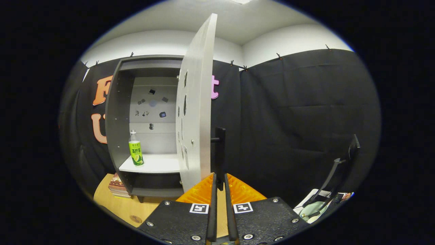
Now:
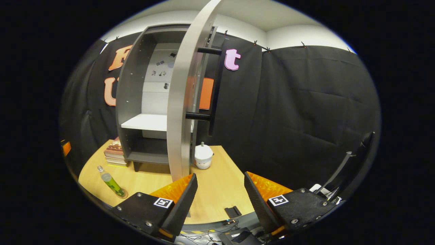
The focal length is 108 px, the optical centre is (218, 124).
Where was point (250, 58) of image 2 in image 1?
[228, 81]
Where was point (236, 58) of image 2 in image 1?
[214, 85]
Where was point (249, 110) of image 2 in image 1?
[235, 134]
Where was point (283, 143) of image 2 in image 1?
[273, 160]
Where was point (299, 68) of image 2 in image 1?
[277, 86]
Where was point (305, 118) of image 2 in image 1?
[289, 135]
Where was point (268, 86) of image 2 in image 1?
[249, 108]
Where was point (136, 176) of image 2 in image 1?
[143, 206]
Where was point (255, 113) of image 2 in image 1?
[241, 136]
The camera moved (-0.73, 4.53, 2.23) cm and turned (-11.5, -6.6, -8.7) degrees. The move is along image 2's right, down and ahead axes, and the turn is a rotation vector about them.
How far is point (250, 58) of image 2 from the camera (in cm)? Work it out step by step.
Same point in image 1: (228, 81)
Lens distortion: too large to triangulate
Estimated depth ≈ 41.6 cm
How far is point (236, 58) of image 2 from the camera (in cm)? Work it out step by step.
Same point in image 1: (214, 85)
Lens distortion: too large to triangulate
Estimated depth ≈ 40.2 cm
